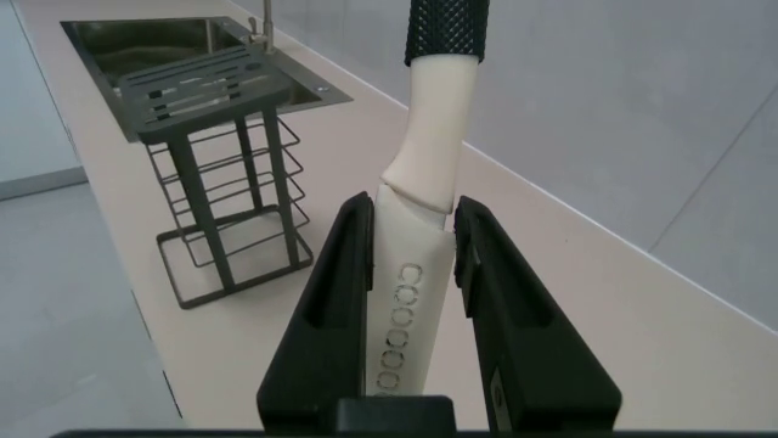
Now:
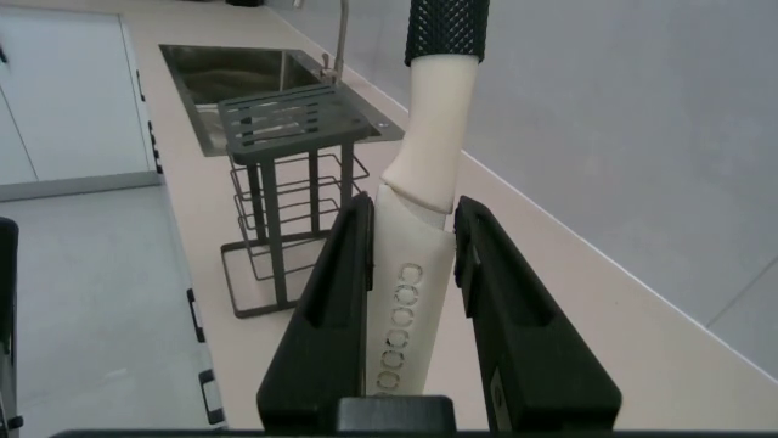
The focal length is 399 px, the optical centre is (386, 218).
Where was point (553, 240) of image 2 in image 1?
[503, 188]
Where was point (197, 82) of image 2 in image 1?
[113, 62]
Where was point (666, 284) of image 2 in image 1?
[612, 218]
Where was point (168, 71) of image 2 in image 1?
[75, 51]
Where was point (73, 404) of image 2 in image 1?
[33, 422]
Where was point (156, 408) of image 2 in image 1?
[126, 410]
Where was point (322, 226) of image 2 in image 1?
[265, 202]
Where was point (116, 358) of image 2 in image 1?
[74, 367]
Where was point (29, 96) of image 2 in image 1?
out of view
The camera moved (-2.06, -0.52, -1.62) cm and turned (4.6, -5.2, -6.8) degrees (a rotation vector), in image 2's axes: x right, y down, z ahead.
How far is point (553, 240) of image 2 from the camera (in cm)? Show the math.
Same point in image 1: (503, 188)
Lens distortion: small
Without the rotation = (503, 188) rotated by (-4.6, 5.2, 6.8) degrees = (544, 236)
Disparity in x = 544 - 553 = -9 px, too small to triangulate
Estimated depth ~ 59.1 cm
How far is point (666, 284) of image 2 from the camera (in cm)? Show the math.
Same point in image 1: (612, 218)
Lens distortion: small
Without the rotation = (612, 218) rotated by (-4.6, 5.2, 6.8) degrees = (660, 282)
Disparity in x = 660 - 666 = -6 px, too small to triangulate
Estimated depth ~ 55.1 cm
